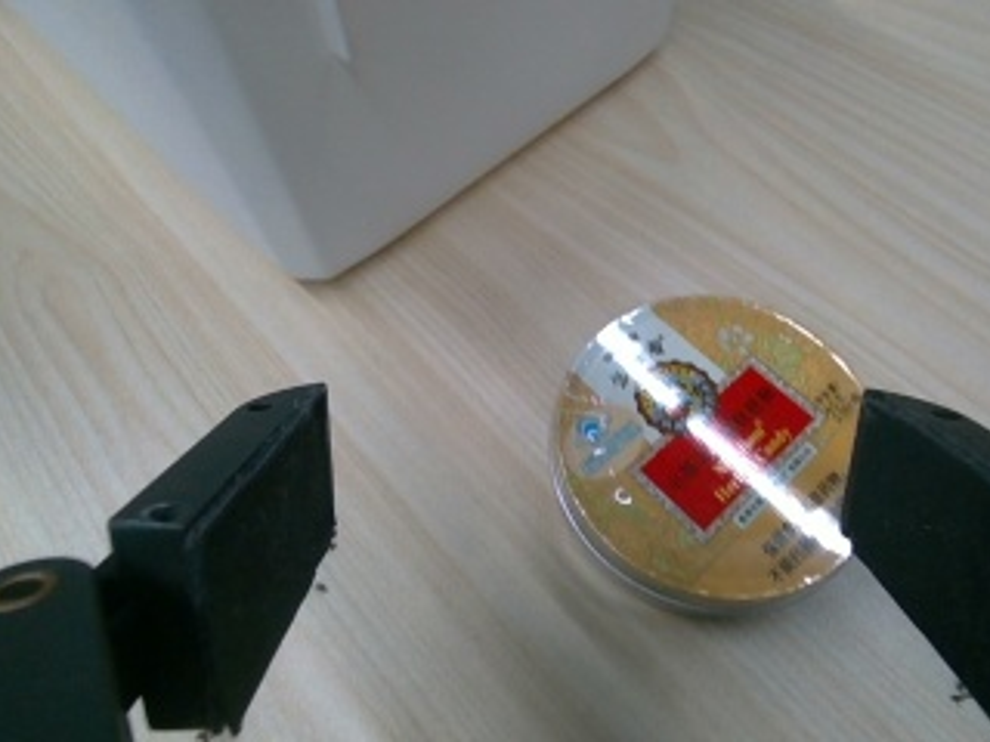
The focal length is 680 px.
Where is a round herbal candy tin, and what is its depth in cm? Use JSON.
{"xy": [703, 437], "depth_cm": 14.3}
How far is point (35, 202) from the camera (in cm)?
20.7
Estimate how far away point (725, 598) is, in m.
0.13
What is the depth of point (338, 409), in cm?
17.3
